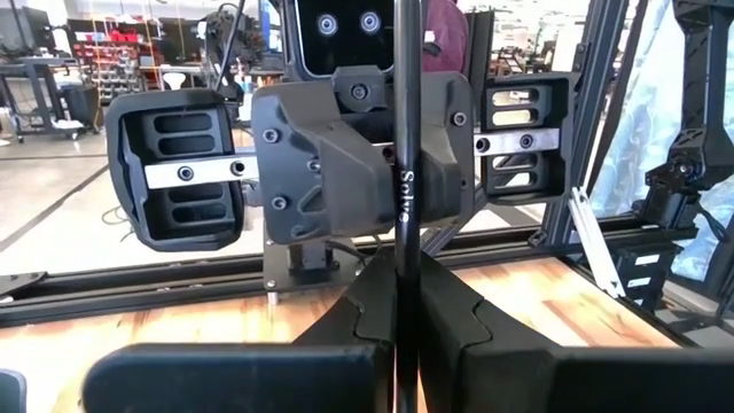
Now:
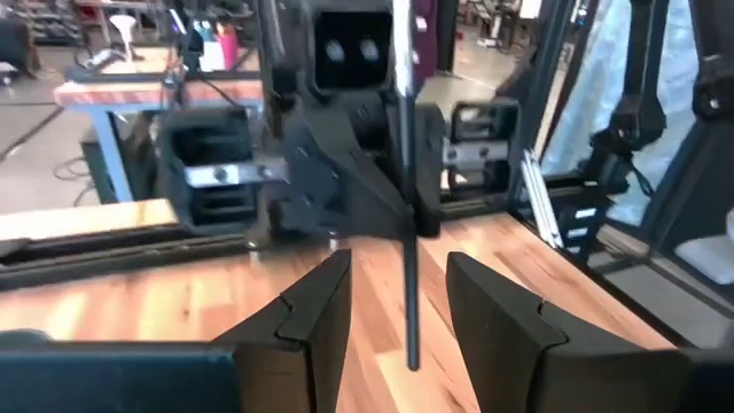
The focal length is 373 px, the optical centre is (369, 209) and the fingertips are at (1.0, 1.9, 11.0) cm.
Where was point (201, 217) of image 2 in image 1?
[166, 229]
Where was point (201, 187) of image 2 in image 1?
[162, 189]
